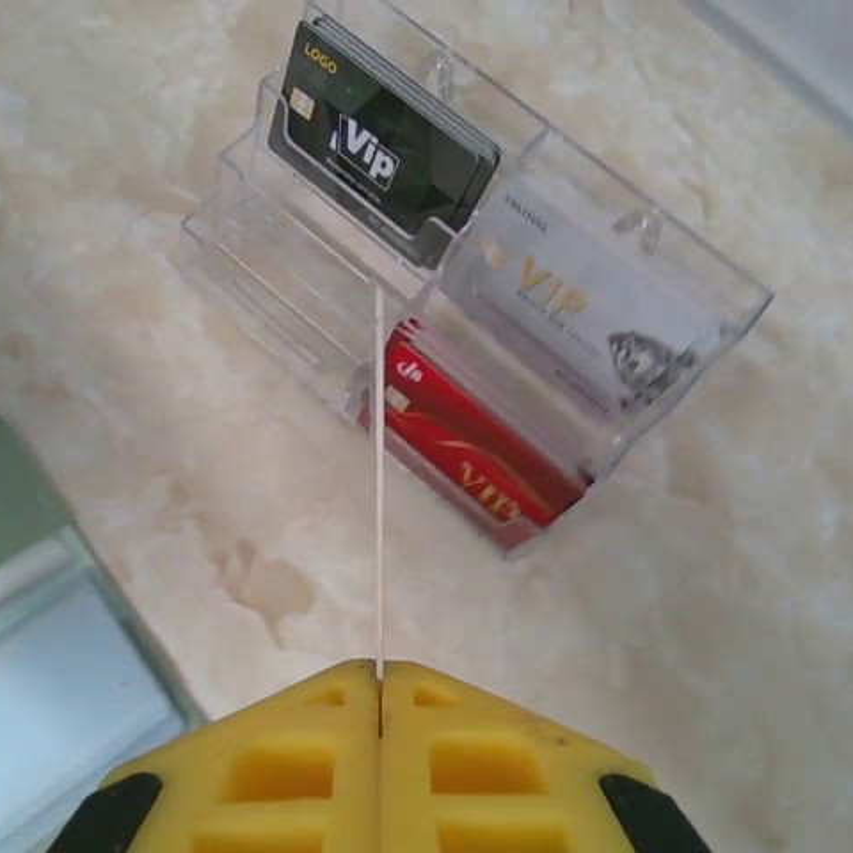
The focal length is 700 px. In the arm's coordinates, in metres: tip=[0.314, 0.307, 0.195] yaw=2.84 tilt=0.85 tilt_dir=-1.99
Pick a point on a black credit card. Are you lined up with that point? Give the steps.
Black credit card: pixel (400, 160)
Where the gripper would land if lowered vertically: (315, 716)
Gap right in the picture ≈ 0.021 m
Gap up in the picture ≈ 0.189 m
Picture right, in the arm's axes = (cos(yaw), sin(yaw)) = (cos(2.84), sin(2.84)) = (-0.955, 0.297)
Picture up, in the arm's axes = (-sin(yaw), cos(yaw)) = (-0.297, -0.955)
Move = gap right × picture right + gap up × picture up = 0.021 × (-0.955, 0.297) + 0.189 × (-0.297, -0.955) = (-0.076, -0.174) m
Target = tip + move = (0.314, 0.307) + (-0.076, -0.174) = (0.238, 0.133) m
Distance to move = √((-0.076)² + (-0.174)²) = 0.190 m
Lined up (within 0.02 m)? 0.190 ≥ 0.02, so no
